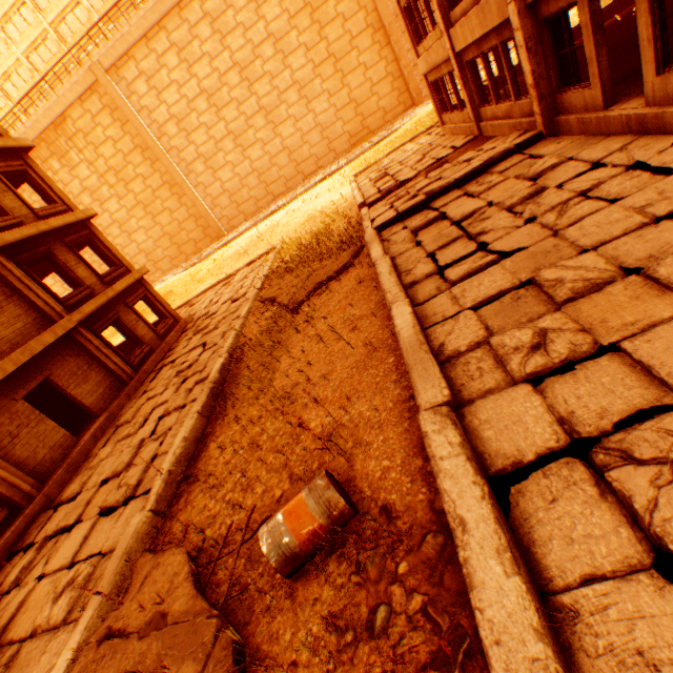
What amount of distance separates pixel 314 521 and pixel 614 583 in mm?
2219

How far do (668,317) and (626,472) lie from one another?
1.73 m

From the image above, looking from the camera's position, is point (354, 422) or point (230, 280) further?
point (230, 280)

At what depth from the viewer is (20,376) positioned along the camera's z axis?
9.95 meters

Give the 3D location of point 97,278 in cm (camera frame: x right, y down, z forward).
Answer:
(-998, -243, 1404)

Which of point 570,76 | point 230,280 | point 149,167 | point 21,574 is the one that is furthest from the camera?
point 149,167

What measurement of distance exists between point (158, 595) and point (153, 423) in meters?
6.13

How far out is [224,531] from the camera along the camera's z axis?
455 centimetres

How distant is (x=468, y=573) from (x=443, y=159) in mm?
14546

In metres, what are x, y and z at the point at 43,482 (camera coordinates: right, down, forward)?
(-8.09, 4.02, 9.30)

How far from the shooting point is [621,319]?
3.34 meters

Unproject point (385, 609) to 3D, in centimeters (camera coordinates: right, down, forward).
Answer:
(38, 211, 260)

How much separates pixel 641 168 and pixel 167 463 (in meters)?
9.77

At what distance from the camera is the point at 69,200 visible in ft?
47.6

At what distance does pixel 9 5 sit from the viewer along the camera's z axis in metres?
36.1

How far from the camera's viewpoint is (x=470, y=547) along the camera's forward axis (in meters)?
2.38

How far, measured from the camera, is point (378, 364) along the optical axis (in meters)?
5.51

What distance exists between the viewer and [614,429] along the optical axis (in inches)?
104

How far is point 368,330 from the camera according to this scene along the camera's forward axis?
266 inches

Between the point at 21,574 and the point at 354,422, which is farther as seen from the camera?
the point at 21,574

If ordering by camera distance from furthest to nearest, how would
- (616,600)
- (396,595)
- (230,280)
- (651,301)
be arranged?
(230,280), (651,301), (396,595), (616,600)

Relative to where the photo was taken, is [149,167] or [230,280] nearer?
[230,280]

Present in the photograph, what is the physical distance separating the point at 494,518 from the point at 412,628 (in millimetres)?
991
